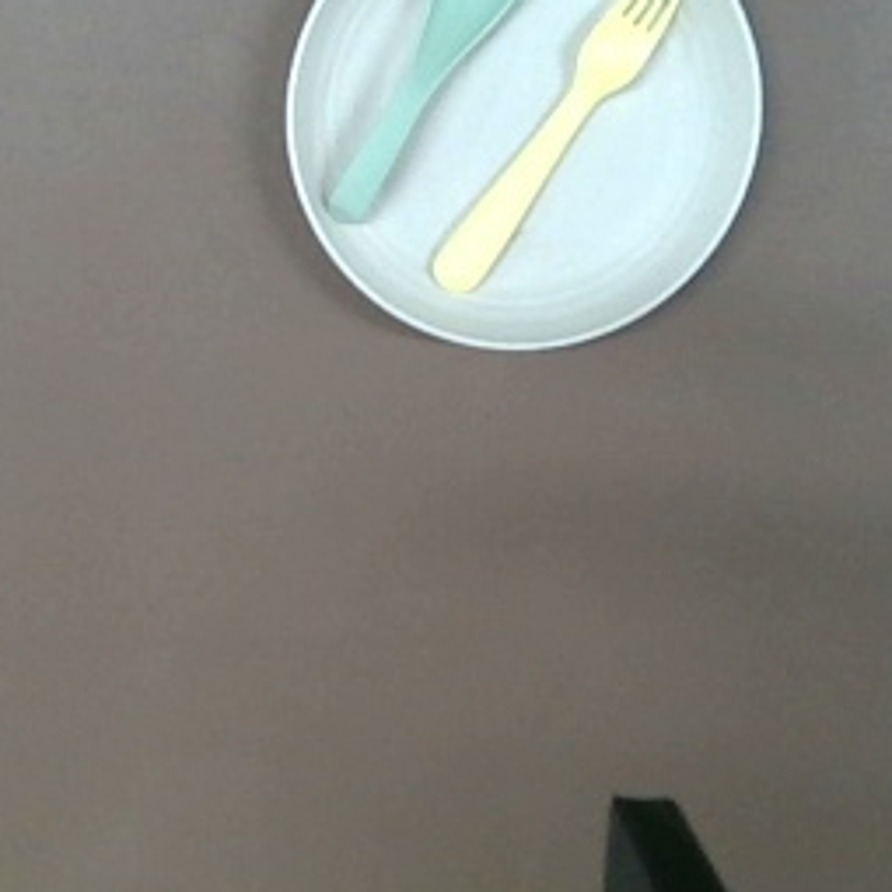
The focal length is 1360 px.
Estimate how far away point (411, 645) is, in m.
0.643
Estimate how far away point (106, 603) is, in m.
0.645
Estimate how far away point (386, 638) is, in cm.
64.3
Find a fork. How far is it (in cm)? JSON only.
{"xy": [645, 12], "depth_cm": 57.4}
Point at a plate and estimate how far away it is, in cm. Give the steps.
Pixel: (645, 197)
Edge pixels: (288, 111), (760, 111)
Size in pixels = 760 - 288 = 472 px
True size ≈ 20.1 cm
Distance = focal length · true size / size in pixels = 1360 · 20.1 / 472 = 57.9 cm
